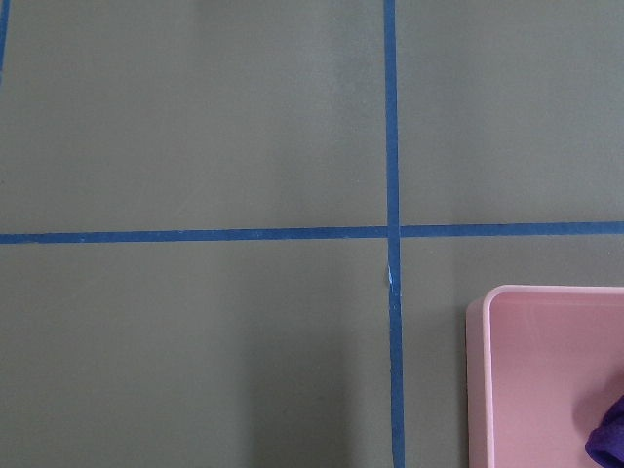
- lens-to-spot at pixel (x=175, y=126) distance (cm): 43.3
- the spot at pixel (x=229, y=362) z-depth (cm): 39.5
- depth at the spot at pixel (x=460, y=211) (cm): 38.6
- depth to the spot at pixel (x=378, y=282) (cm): 38.7
